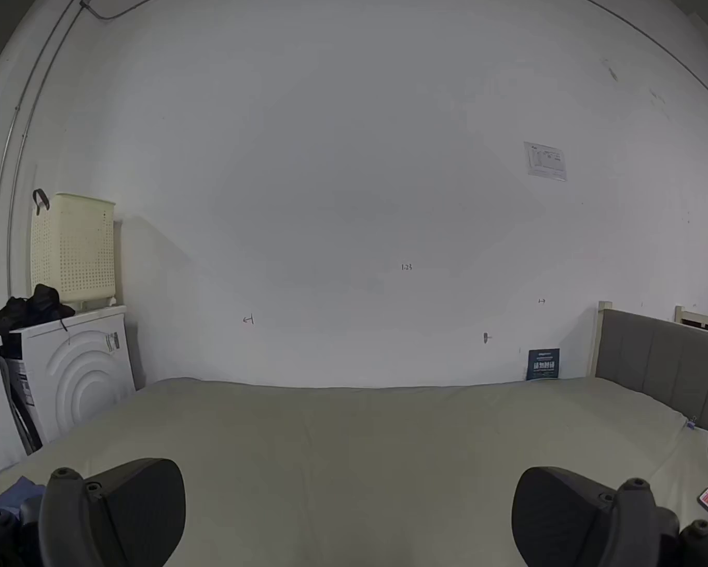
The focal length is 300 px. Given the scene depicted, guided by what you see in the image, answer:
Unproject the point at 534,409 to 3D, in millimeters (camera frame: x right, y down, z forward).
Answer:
(595, 390, 778)

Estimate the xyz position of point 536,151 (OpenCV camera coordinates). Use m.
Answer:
(0.811, -0.626, 1.099)

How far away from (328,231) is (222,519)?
3.252 feet

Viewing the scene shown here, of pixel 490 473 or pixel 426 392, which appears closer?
pixel 490 473

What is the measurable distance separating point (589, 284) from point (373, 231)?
40.86 inches

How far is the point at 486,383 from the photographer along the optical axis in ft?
3.679

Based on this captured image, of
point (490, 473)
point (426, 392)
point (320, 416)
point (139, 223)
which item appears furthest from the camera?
point (139, 223)

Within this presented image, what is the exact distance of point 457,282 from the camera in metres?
1.123

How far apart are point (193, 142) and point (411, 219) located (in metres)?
1.046

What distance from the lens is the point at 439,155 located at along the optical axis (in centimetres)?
111.7

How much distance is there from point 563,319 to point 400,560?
3.997 feet

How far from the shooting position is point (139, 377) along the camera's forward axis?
3.852ft

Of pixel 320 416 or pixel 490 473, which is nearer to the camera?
pixel 490 473

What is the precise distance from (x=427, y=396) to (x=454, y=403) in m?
0.104

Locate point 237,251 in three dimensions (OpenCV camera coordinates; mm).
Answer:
(-473, -143, 1150)

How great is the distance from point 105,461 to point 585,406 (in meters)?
1.457

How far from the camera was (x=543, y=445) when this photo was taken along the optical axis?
0.574m

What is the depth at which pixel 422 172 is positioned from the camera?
112.1 centimetres

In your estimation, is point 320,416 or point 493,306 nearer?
point 320,416

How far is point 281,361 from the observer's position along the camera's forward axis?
1.148m

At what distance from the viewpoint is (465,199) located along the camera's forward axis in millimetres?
1118

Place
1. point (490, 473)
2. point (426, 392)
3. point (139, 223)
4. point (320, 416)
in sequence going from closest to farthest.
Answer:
point (490, 473) < point (320, 416) < point (426, 392) < point (139, 223)

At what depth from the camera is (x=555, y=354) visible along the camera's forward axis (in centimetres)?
110.8
